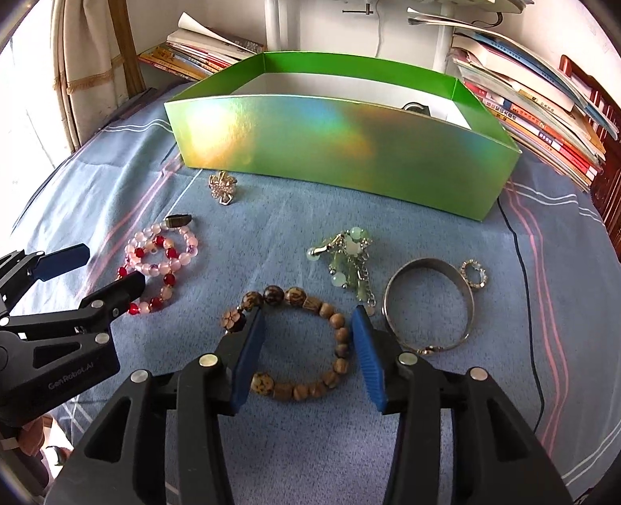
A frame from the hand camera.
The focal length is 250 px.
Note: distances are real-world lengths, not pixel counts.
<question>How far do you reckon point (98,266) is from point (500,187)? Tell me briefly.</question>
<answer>0.316 m</answer>
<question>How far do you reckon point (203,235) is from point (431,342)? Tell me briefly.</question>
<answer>0.162 m</answer>
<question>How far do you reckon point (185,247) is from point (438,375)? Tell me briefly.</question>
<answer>0.165 m</answer>
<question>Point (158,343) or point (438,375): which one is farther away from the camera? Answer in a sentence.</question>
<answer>The farther one is point (158,343).</answer>
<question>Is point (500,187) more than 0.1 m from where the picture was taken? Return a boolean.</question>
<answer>true</answer>
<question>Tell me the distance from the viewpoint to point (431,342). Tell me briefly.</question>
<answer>Looks like 0.119 m.</answer>
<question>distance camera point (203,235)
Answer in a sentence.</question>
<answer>I'd estimate 0.163 m.</answer>
